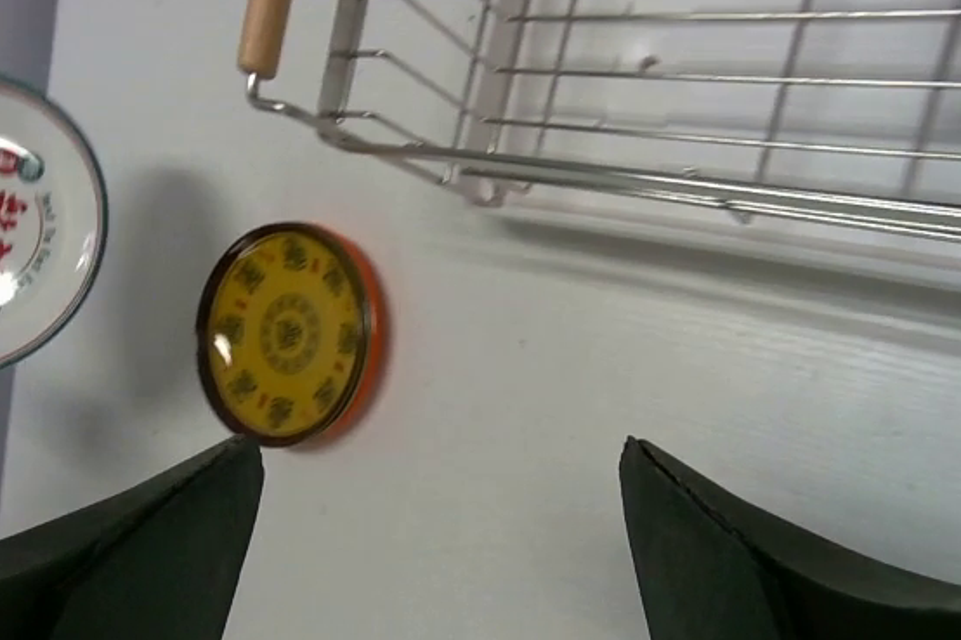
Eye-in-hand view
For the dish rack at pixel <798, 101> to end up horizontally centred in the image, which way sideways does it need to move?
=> left
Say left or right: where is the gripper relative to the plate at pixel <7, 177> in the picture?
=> right
